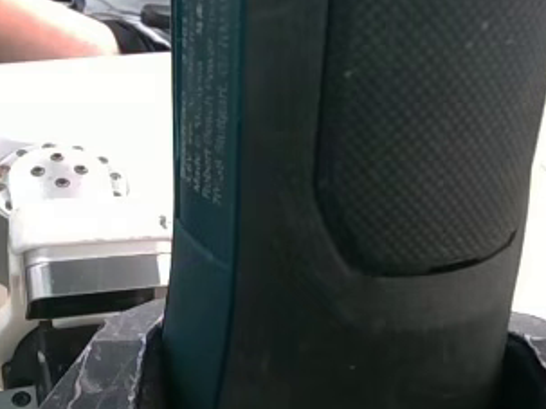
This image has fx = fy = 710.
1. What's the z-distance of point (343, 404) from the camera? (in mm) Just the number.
67
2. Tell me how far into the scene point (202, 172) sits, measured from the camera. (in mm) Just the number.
65
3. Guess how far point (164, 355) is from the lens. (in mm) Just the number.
78
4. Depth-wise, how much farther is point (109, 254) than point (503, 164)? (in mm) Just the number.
162
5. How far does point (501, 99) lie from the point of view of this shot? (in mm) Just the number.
61
